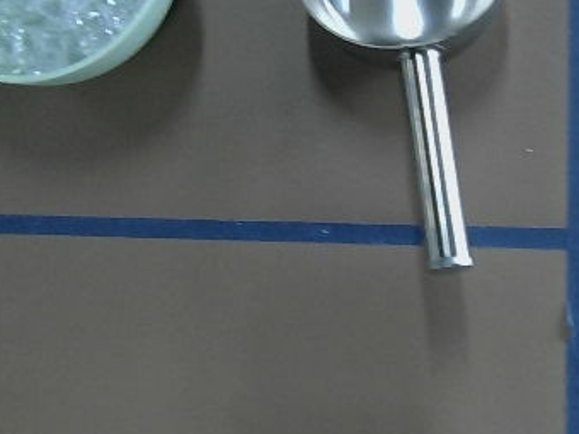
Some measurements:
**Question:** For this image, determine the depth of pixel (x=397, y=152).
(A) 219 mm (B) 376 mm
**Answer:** B

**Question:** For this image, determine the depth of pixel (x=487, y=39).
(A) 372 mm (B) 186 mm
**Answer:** A

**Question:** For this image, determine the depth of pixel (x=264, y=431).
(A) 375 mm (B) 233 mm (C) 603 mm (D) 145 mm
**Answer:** A

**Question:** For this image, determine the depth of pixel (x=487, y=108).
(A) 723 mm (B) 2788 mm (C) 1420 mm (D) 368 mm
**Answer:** D

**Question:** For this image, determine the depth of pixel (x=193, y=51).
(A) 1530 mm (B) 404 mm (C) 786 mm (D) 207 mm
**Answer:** B

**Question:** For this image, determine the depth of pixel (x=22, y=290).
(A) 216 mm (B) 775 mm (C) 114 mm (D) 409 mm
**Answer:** D

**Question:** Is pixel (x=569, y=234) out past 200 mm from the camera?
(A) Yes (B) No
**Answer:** A

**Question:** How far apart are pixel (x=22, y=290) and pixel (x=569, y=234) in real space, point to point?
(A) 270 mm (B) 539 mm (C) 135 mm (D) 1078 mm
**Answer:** A

